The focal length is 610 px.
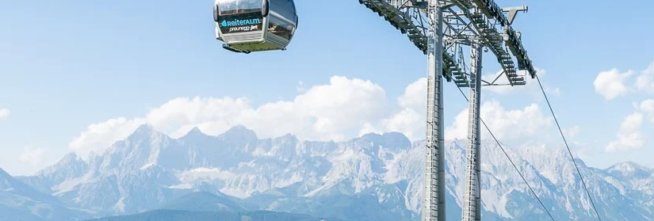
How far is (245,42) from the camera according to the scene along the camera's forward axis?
1626 cm

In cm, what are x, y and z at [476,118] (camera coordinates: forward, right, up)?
(3821, 963, -47)

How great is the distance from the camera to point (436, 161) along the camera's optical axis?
31647 millimetres

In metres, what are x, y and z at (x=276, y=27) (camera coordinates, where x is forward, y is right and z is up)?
(16.04, -1.13, 2.06)

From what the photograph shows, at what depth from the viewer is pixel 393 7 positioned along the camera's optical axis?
32215mm

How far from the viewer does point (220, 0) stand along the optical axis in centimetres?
1645

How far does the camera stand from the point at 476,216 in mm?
38142

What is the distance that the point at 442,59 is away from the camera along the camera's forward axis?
36.0m

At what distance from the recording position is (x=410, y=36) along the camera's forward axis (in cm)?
3453

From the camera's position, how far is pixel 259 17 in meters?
15.8

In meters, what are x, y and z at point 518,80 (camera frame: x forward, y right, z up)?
(42.44, 13.78, 2.23)

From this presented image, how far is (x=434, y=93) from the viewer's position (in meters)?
31.4
